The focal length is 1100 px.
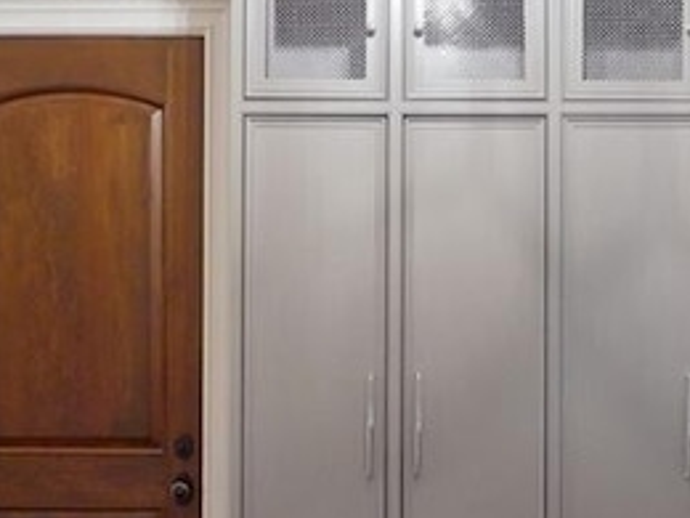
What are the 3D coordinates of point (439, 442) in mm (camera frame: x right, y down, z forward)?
(237, 461, 2745)

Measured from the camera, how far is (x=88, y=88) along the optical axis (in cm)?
335

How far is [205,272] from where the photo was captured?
10.7 feet

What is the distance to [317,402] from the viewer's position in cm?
279

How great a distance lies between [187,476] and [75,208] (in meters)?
0.83

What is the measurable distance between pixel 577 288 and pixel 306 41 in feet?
3.06

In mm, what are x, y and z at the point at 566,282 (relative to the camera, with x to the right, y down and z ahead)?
(559, 59, 2740)

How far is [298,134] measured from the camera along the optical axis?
9.37 ft

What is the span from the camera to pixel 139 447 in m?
3.23

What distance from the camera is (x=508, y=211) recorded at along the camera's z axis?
110 inches

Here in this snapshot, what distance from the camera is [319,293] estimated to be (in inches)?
111

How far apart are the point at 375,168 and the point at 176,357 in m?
0.85

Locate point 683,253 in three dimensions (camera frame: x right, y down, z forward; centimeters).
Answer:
(86, -2, 271)

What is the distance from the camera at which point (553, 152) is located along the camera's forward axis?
9.11 feet

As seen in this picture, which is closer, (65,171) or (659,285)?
(659,285)

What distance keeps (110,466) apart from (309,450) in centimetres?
74

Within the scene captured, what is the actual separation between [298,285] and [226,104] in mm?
717

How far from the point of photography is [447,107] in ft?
9.24

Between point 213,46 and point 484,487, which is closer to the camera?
point 484,487

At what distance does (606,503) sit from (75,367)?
1552 millimetres
